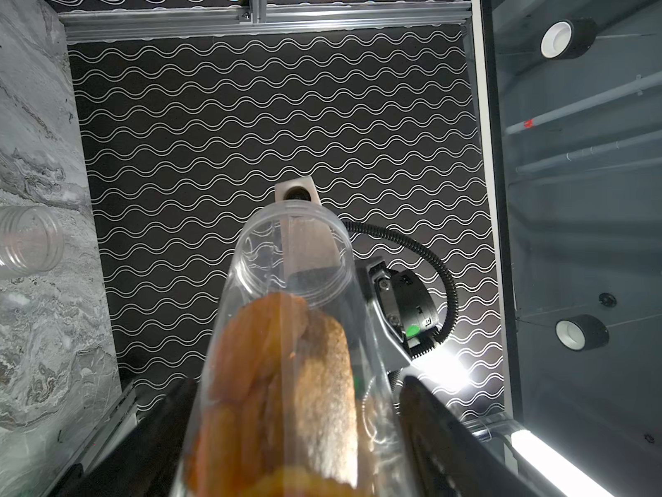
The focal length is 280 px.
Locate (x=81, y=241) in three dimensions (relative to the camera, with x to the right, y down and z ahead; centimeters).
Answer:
(-46.1, -1.2, 46.3)

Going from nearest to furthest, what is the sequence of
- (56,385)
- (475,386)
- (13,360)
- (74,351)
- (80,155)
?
(13,360) → (56,385) → (74,351) → (80,155) → (475,386)

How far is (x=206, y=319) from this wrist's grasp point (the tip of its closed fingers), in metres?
0.60

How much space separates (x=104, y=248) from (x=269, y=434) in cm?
67.6

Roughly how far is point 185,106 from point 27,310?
0.46m

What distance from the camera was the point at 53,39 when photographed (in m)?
0.43

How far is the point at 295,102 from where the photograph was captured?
64.1cm

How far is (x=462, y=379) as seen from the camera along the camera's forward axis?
2.561 ft

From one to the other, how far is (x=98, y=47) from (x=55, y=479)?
743 millimetres

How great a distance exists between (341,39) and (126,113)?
20.65 inches

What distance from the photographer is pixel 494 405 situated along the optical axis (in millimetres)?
810

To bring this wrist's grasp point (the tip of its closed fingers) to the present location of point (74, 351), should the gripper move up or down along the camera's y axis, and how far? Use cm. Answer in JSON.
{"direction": "down", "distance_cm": 11.4}

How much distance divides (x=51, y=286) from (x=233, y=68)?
53.6 cm

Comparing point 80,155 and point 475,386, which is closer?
point 80,155

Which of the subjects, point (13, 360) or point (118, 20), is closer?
point (13, 360)

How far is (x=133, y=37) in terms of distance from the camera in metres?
0.54

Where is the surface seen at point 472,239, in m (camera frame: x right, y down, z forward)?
(0.357, -0.024, 0.758)

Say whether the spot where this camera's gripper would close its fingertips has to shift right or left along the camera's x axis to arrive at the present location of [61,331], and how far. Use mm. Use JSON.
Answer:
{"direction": "left", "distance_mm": 416}

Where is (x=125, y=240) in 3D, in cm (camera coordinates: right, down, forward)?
(-45.4, -1.7, 56.4)

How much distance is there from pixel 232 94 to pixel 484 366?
35.40 inches

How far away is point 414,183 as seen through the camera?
0.72m

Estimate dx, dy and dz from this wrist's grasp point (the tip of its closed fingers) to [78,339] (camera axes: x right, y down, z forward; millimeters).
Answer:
(-422, 101, 340)

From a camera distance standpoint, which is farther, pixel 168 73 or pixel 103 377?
pixel 168 73

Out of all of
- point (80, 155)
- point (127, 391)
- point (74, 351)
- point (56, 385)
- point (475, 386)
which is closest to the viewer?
point (56, 385)

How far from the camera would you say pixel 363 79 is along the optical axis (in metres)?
0.68

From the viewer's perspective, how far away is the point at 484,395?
2.624 feet

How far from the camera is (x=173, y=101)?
1.882ft
